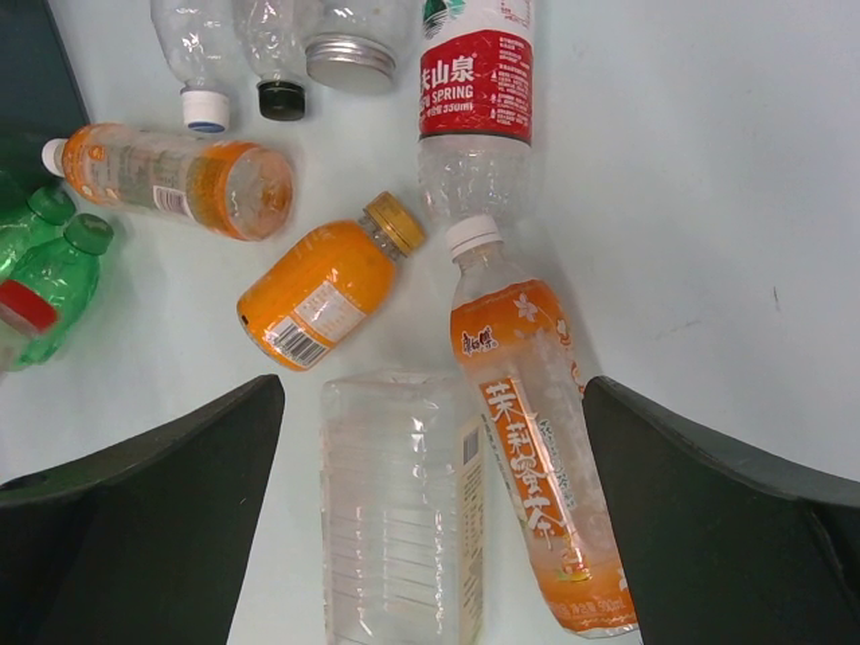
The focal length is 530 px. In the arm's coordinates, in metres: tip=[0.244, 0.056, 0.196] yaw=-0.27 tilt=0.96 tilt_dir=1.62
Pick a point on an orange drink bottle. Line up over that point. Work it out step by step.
Orange drink bottle: pixel (512, 343)
Spot straight below the gripper: (535, 359)
Error right in the image ≈ -0.010 m
Error up in the image ≈ 0.009 m
Image right, in the arm's axes = (cos(yaw), sin(yaw)) = (cos(-0.27), sin(-0.27)) = (0.964, -0.267)
Image up, in the arm's axes = (-sin(yaw), cos(yaw)) = (0.267, 0.964)
Move = error right · image right + error up · image up = -0.010 · (0.964, -0.267) + 0.009 · (0.267, 0.964) = (-0.007, 0.011) m
Target = tip + move = (0.244, 0.056) + (-0.007, 0.011) = (0.237, 0.067) m
Distance to move = √((-0.007)² + 0.011²) = 0.013 m
Lined up before moving (within 0.02 m)? 0.013 < 0.02, so yes
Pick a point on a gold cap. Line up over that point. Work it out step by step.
Gold cap: pixel (390, 214)
Spot straight below the gripper: (535, 359)
Error right in the image ≈ -0.088 m
Error up in the image ≈ 0.082 m
Image right, in the arm's axes = (cos(yaw), sin(yaw)) = (cos(-0.27), sin(-0.27)) = (0.964, -0.267)
Image up, in the arm's axes = (-sin(yaw), cos(yaw)) = (0.267, 0.964)
Move = error right · image right + error up · image up = -0.088 · (0.964, -0.267) + 0.082 · (0.267, 0.964) = (-0.063, 0.103) m
Target = tip + move = (0.244, 0.056) + (-0.063, 0.103) = (0.181, 0.159) m
Distance to move = √((-0.063)² + 0.103²) = 0.121 m
Lined up before moving (within 0.02 m)? 0.121 ≥ 0.02, so no
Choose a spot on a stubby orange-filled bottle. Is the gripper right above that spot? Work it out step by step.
Stubby orange-filled bottle: pixel (336, 276)
Spot straight below the gripper: (535, 359)
Error right in the image ≈ -0.113 m
Error up in the image ≈ 0.047 m
Image right, in the arm's axes = (cos(yaw), sin(yaw)) = (cos(-0.27), sin(-0.27)) = (0.964, -0.267)
Image up, in the arm's axes = (-sin(yaw), cos(yaw)) = (0.267, 0.964)
Move = error right · image right + error up · image up = -0.113 · (0.964, -0.267) + 0.047 · (0.267, 0.964) = (-0.096, 0.075) m
Target = tip + move = (0.244, 0.056) + (-0.096, 0.075) = (0.148, 0.131) m
Distance to move = √((-0.096)² + 0.075²) = 0.122 m
Lined up (within 0.02 m)? 0.122 ≥ 0.02, so no
